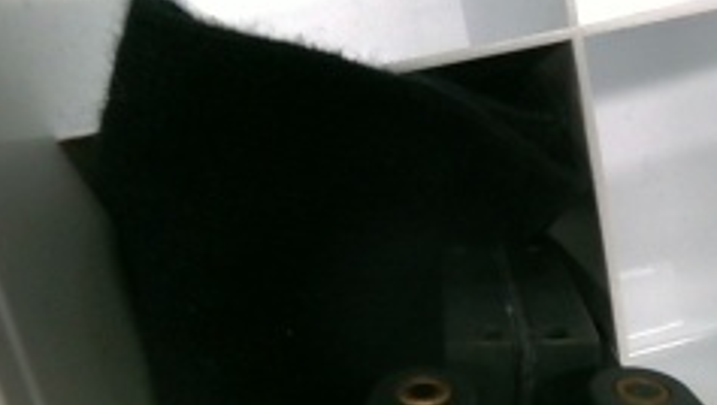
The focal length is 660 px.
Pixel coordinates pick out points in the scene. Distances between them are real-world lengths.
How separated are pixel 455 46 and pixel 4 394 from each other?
9.7 cm

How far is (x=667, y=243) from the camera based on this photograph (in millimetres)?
135

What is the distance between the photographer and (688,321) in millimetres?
139

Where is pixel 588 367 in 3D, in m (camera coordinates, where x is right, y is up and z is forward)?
(0.027, -0.019, 0.074)

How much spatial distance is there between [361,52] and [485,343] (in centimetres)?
7.1

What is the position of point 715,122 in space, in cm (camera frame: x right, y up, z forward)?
(7.5, 1.7, 13.2)

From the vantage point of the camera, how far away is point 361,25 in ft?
0.415

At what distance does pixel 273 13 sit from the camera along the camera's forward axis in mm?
126

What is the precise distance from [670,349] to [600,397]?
86mm

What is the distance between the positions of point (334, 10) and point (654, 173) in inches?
2.88

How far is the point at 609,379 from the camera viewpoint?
0.229ft

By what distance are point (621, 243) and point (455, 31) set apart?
0.056 meters

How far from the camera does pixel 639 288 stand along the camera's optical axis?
0.448ft

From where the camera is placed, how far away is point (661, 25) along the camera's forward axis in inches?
5.03

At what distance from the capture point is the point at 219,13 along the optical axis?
125 mm

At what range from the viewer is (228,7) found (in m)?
0.125

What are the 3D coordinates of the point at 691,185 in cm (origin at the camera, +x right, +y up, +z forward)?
(7.1, 0.4, 13.3)
